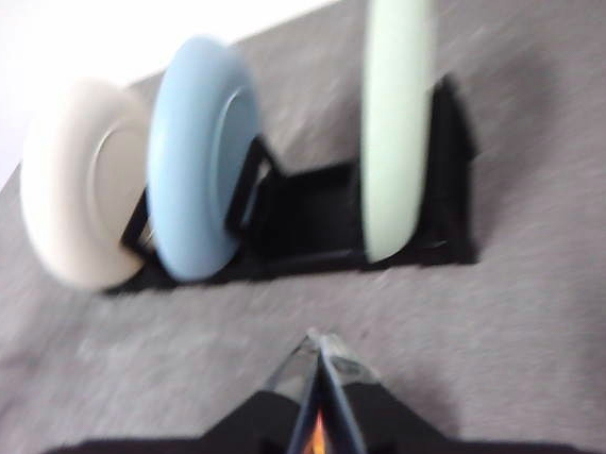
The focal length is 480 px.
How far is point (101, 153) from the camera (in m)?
0.40
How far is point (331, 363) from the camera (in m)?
0.11
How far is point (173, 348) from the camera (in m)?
0.43
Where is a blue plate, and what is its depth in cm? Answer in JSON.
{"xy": [204, 117], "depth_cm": 31.2}
